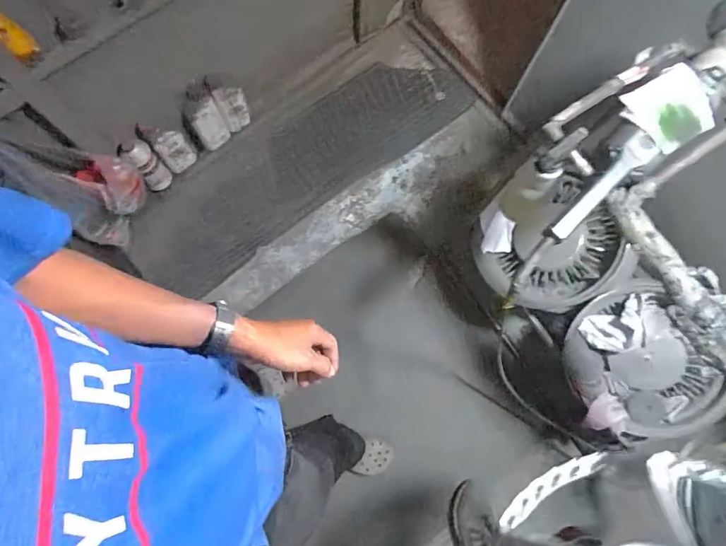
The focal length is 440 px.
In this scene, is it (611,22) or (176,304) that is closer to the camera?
(176,304)

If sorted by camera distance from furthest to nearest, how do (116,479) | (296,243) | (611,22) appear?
(296,243)
(611,22)
(116,479)

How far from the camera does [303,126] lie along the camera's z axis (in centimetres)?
151.4

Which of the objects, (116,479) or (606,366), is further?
(606,366)

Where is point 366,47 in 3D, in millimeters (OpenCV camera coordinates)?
(11, -787, 1530)

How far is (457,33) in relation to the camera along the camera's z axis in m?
1.605

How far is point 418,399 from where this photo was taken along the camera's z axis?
129.6 centimetres

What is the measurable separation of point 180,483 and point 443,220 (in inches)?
48.47

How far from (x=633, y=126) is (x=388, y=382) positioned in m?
0.903

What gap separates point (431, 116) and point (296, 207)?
56.2 centimetres

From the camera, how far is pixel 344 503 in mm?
1251

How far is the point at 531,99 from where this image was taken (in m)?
1.379

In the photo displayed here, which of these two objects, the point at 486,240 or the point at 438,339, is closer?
the point at 486,240

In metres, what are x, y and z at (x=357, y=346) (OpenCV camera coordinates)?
(-0.016, 0.223, 1.340)

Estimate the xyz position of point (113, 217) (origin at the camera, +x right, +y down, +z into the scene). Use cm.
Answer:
(-64.0, -14.2, 112.5)

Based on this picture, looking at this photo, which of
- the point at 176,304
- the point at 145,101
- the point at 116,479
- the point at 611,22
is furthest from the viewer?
the point at 145,101

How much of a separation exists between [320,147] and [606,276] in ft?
3.170

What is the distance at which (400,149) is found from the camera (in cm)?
149.9

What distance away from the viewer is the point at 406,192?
1480 mm

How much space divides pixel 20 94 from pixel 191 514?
972mm

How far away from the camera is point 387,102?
4.963ft

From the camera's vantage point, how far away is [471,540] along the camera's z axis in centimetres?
115.6

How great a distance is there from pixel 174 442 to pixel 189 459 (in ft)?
0.079
